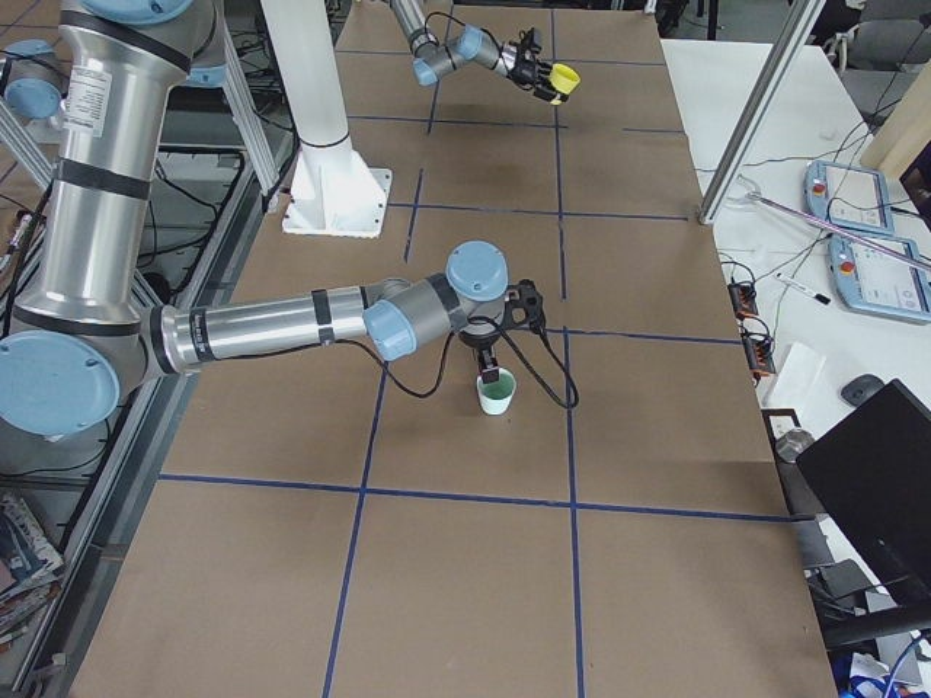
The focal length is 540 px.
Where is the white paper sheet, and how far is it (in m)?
(796, 384), 1.262 m
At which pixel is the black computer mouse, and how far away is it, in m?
(861, 387), 1.242 m
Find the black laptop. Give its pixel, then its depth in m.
(872, 471), 0.826 m
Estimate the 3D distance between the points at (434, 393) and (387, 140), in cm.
90.1
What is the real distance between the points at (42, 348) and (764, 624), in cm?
108.7
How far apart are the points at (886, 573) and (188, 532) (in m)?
1.194
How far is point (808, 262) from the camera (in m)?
1.503
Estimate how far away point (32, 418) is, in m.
0.550
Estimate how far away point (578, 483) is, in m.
1.031
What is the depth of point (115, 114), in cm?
53.6
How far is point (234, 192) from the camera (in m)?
2.599
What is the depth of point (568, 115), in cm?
173.4
